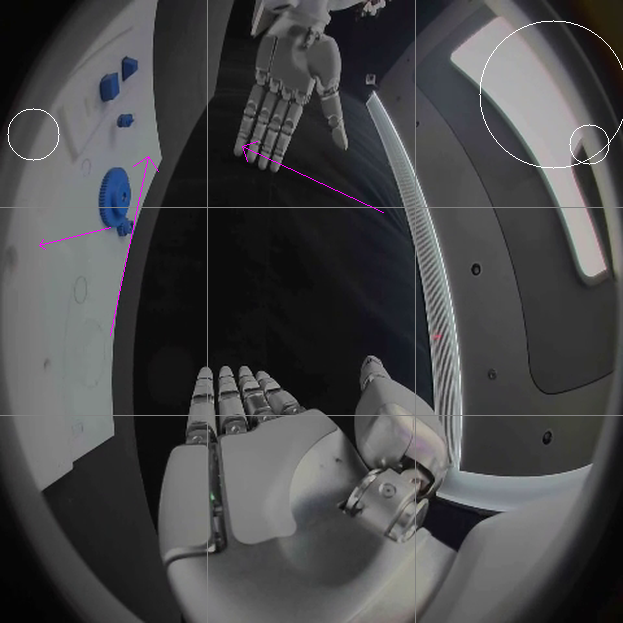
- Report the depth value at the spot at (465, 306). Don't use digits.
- thirty-seven inches
